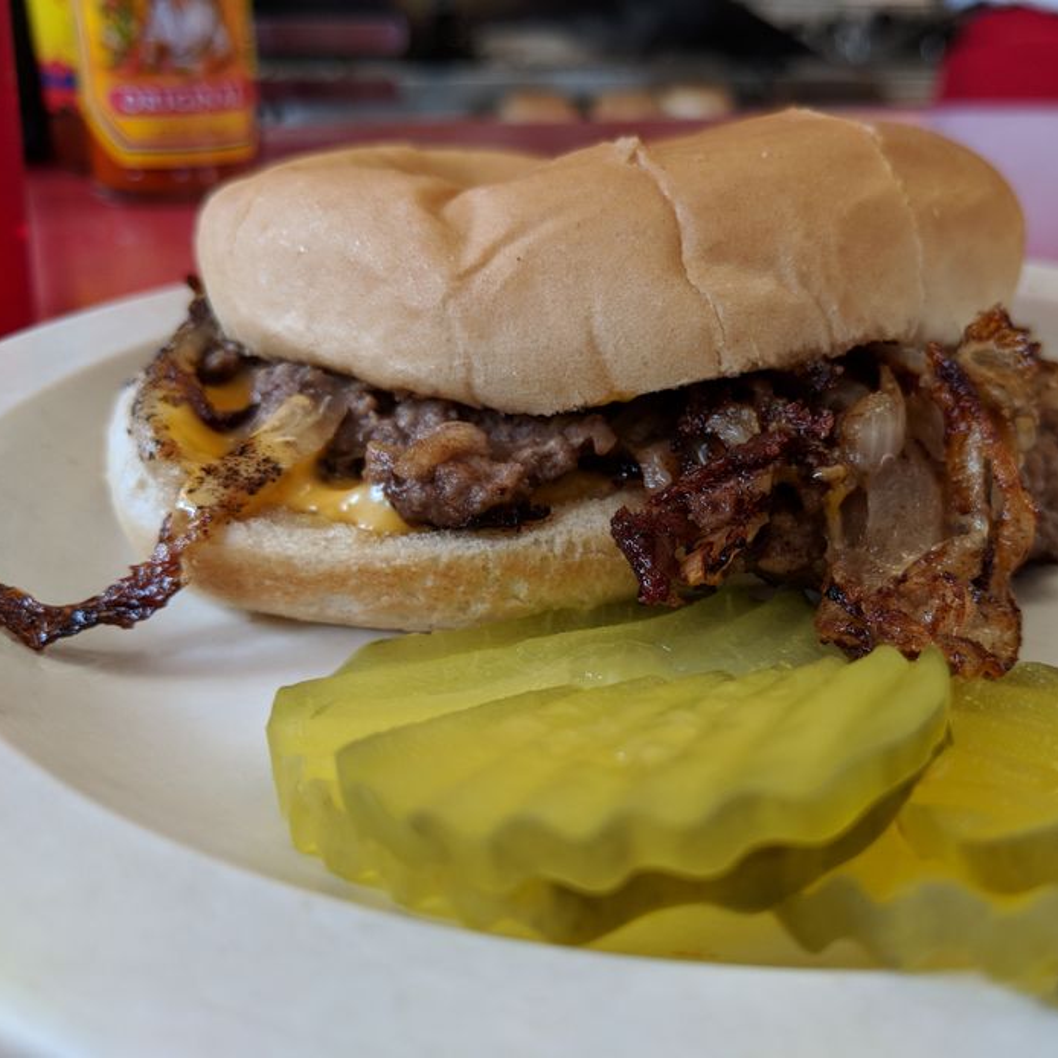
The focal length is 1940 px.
I'm trying to tell which is farther from the camera, the crinkle-cut pickle slice at 645,772 or the hamburger bun at 561,319. Answer in a sentence.

Of the crinkle-cut pickle slice at 645,772 and the hamburger bun at 561,319, the one farther from the camera is the hamburger bun.

Actual length of the hamburger bun at 561,319, please. Answer in a sentence.

End to end, the hamburger bun at 561,319 spans about 4.2 inches.

What is the length of the crinkle-cut pickle slice at 645,772 at its widest or tallest, whichever is longer? Answer in a sentence.

The object referred to as the crinkle-cut pickle slice at 645,772 is roughly 2.0 inches long.

